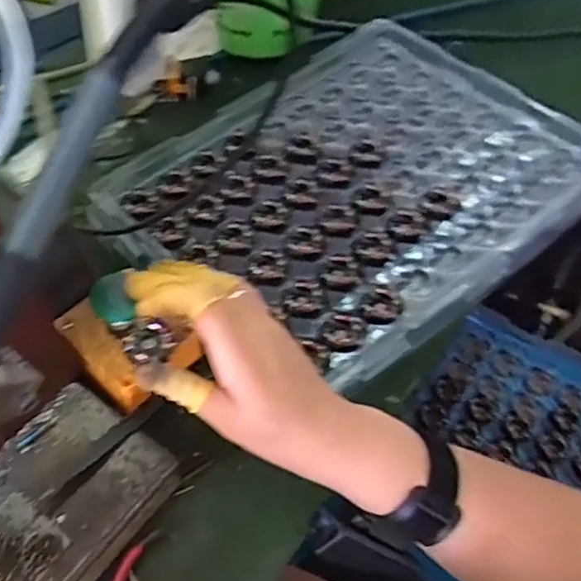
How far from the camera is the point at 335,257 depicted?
509mm

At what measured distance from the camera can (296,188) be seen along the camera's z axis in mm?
552

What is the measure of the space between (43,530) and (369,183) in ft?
1.297

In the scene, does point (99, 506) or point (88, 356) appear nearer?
point (99, 506)

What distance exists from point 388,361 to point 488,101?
30.9 centimetres

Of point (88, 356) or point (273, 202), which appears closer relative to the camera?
point (88, 356)

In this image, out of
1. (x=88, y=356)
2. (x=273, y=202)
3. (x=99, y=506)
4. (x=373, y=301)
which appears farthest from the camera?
(x=273, y=202)

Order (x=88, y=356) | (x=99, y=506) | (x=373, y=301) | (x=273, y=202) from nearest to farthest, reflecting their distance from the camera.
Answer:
1. (x=99, y=506)
2. (x=88, y=356)
3. (x=373, y=301)
4. (x=273, y=202)

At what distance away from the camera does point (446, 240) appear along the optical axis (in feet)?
1.805

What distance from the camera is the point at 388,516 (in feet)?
1.219

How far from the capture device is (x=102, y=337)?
40.0cm

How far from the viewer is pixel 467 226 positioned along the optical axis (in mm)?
568

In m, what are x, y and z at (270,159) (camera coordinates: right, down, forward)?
(-0.025, -0.111, 0.566)

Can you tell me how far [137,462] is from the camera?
366 mm

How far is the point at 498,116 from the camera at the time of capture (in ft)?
2.137

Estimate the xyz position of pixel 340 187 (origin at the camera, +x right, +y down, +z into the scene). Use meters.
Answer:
(0.034, -0.084, 0.566)

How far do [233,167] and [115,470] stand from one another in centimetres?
30.1

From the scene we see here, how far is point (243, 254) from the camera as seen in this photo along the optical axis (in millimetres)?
501

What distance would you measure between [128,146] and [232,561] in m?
0.391

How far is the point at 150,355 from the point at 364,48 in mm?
471

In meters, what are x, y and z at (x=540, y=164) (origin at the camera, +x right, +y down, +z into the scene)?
(0.207, -0.105, 0.634)

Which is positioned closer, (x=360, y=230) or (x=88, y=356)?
(x=88, y=356)

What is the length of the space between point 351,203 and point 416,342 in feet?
0.456
